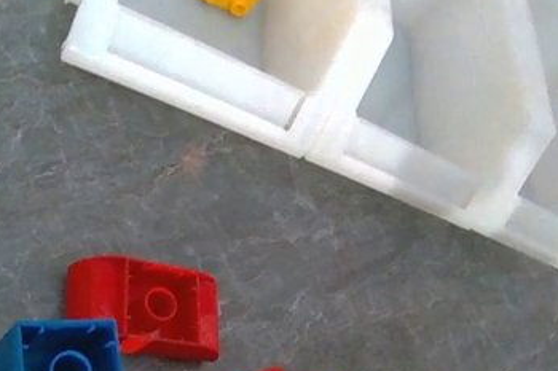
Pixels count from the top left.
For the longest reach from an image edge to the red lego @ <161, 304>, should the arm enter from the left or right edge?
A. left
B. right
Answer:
B.
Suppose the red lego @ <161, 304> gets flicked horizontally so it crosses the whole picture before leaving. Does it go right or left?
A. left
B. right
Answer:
B.
